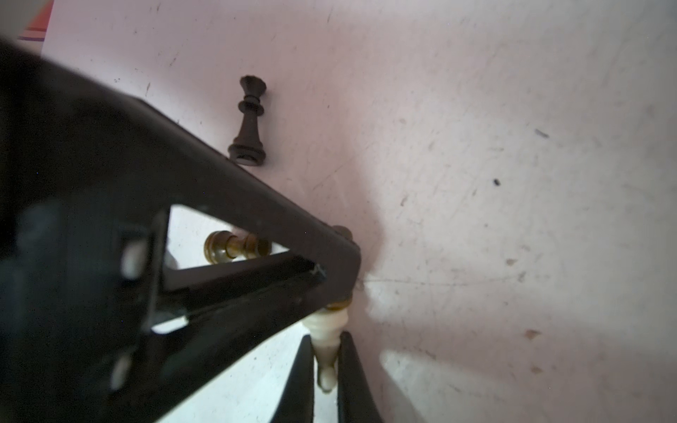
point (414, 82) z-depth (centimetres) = 9.4
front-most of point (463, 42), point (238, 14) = point (463, 42)
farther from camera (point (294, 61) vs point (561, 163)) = point (294, 61)
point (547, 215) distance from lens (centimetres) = 7.3
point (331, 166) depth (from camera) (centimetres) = 10.8
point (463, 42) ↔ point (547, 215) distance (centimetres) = 6.4
